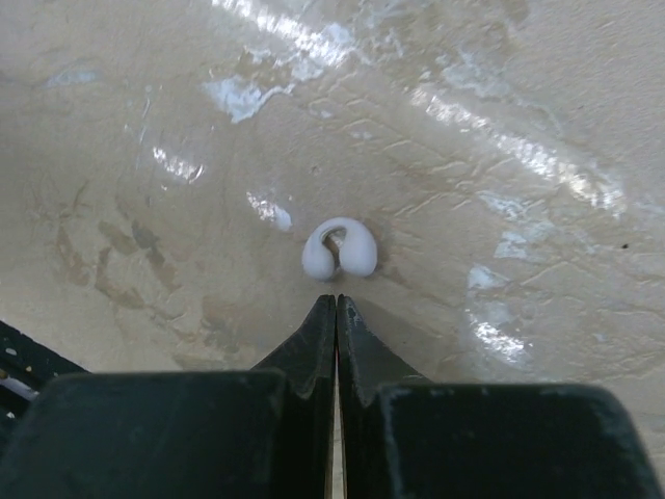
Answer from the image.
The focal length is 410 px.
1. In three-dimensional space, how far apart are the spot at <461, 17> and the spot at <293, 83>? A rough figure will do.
The segment joining the spot at <461, 17> and the spot at <293, 83> has a length of 6cm.
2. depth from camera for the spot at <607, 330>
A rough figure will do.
The image puts the spot at <607, 330> at a depth of 14cm.
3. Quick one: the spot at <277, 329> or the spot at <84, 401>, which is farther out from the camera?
Depth comparison of the spot at <84, 401> and the spot at <277, 329>: the farther is the spot at <277, 329>.
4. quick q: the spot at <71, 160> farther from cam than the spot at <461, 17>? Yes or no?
Yes
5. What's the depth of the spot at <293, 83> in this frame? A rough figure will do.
The estimated depth of the spot at <293, 83> from the camera is 15cm.
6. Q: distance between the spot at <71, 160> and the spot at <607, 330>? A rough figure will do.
From the spot at <71, 160> to the spot at <607, 330> it is 22cm.
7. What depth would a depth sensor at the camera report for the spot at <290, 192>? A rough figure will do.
In camera coordinates, the spot at <290, 192> has a depth of 15cm.
